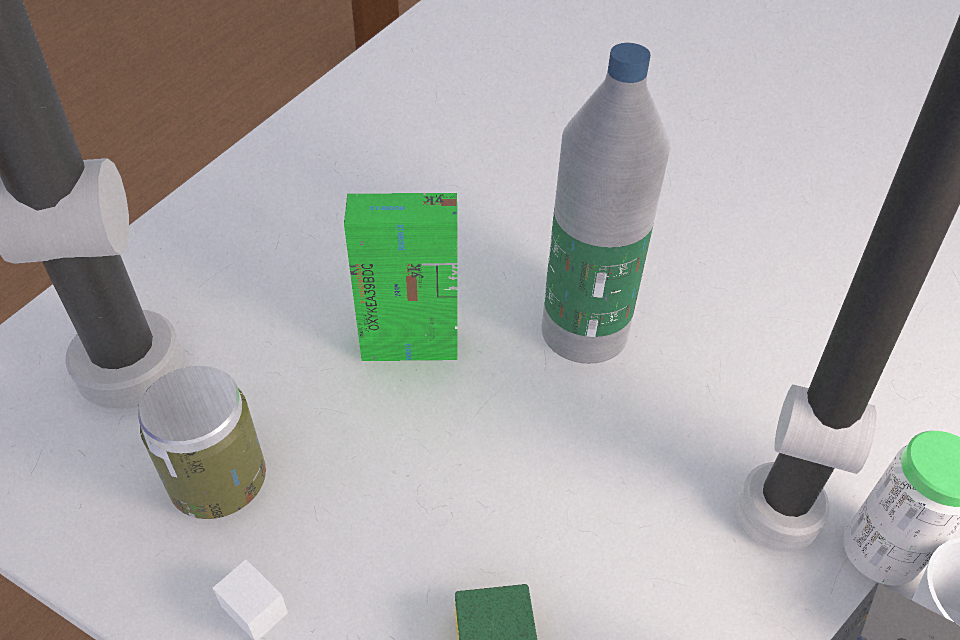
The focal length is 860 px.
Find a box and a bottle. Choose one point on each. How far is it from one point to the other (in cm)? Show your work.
Box: at (404, 274), depth ≈ 75.0 cm
Bottle: at (604, 212), depth ≈ 69.9 cm
Difference in the image plane ≈ 17.4 cm
Depth difference = 75.0 − 69.9 = 5.1 cm
Total distance = √(difference in the image plane² + depth difference²) = √(17.4² + 5.1²) = 18.1 cm
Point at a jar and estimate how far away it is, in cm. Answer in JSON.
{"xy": [202, 441], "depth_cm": 64.2}
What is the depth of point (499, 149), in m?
1.071
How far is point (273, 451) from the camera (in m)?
0.765
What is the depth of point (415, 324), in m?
0.799
